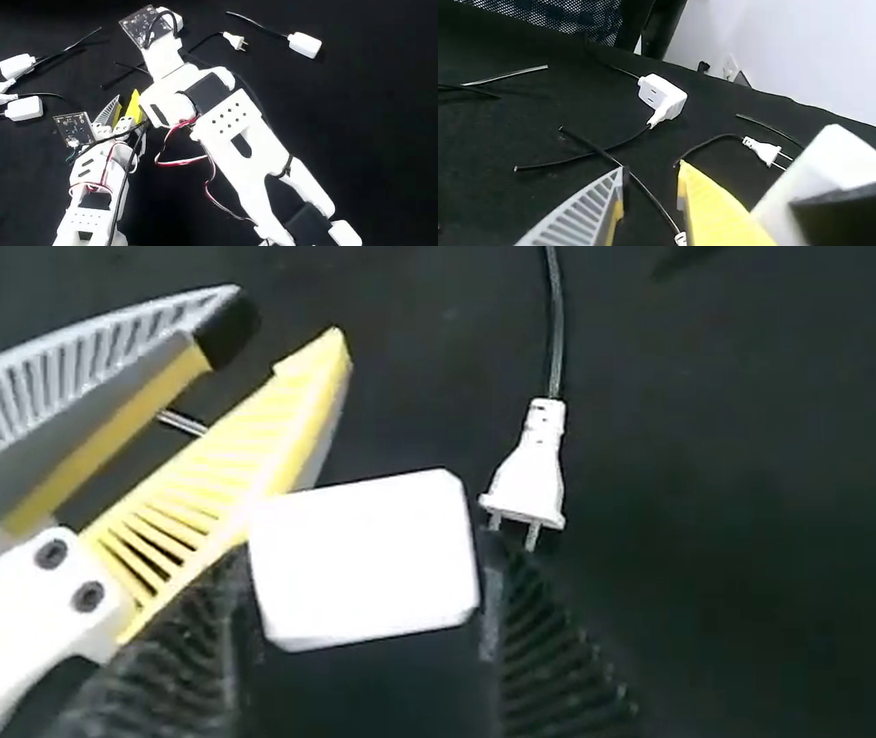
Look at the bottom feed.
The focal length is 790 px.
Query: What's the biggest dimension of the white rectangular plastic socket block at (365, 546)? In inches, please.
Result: Roughly 1.4 in.
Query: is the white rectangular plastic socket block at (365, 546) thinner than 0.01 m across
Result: No.
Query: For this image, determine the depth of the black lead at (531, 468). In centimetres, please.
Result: Roughly 23.9 cm.
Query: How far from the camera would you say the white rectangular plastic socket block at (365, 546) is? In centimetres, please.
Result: Roughly 12.3 cm.
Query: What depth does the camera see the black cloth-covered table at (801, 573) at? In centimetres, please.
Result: Roughly 24.6 cm.
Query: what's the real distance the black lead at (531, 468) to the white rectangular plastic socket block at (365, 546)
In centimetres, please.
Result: Roughly 12.4 cm.
